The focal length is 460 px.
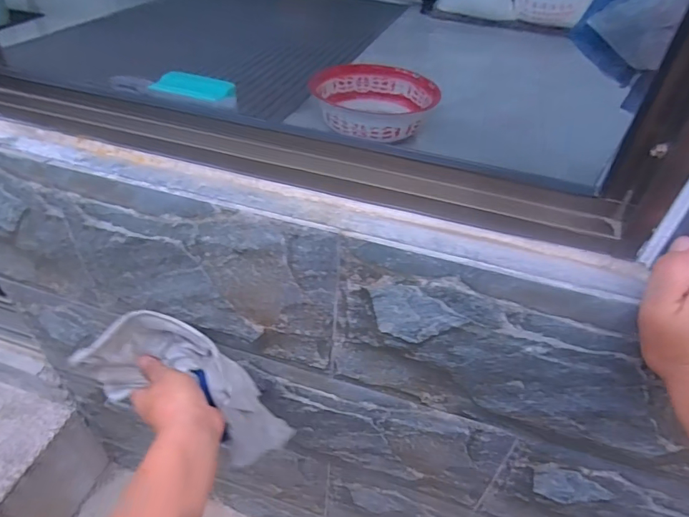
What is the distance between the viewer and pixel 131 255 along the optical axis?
44.9 centimetres

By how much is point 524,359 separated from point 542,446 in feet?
0.422

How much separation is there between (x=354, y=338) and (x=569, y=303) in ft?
0.621

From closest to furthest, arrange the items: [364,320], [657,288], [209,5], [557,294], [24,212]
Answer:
1. [657,288]
2. [557,294]
3. [364,320]
4. [24,212]
5. [209,5]

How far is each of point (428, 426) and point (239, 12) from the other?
6.214 feet

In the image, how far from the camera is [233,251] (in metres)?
0.407

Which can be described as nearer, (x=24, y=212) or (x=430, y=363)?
(x=430, y=363)

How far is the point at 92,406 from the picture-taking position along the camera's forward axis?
730 mm

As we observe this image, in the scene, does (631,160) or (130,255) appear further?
(130,255)

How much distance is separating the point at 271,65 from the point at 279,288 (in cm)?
144.9

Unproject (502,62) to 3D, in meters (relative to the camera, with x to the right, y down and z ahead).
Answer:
(0.759, -0.941, 2.185)

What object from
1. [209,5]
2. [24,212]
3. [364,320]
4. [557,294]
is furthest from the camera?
[209,5]

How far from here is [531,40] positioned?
2079 mm

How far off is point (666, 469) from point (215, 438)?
0.416 metres

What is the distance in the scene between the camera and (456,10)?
2173 mm

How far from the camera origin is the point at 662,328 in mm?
294

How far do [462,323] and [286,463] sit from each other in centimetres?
39.5

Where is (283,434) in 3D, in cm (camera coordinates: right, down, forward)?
(-7.4, 21.4, 55.9)

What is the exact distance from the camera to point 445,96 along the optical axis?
2388 mm

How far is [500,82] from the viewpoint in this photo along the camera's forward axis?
2.234 m

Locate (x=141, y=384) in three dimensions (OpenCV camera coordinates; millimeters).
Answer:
(-207, 129, 471)

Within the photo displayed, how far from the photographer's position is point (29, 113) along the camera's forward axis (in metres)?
0.446

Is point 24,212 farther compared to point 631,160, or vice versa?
point 24,212
